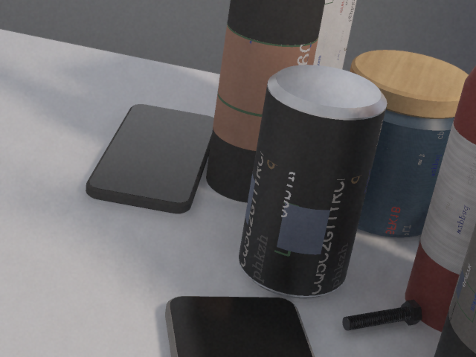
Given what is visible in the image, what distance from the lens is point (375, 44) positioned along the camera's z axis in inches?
130.02

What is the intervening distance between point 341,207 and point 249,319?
79 mm

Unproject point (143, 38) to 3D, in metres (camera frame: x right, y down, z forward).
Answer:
(-0.326, -0.481, 3.021)

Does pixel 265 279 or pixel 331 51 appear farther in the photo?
pixel 331 51

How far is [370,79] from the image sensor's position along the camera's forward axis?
1.805ft

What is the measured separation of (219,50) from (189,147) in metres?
2.409

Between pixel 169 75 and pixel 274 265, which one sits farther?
pixel 169 75

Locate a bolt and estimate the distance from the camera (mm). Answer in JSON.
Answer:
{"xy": [385, 317], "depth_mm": 492}

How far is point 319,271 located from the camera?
499 millimetres

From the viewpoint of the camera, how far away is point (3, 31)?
0.818 meters

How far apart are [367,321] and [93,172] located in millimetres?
215

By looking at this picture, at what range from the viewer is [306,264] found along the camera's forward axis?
1.623 ft

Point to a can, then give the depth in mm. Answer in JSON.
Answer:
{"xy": [309, 178], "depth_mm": 469}

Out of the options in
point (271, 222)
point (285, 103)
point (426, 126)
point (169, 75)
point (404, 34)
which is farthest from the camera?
point (404, 34)

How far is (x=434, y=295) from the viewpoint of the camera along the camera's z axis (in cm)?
49.6

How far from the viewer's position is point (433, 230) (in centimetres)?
49.0

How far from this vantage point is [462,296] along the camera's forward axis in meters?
0.429

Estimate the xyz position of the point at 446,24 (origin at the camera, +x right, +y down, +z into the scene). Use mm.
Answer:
(867, -639, 3659)
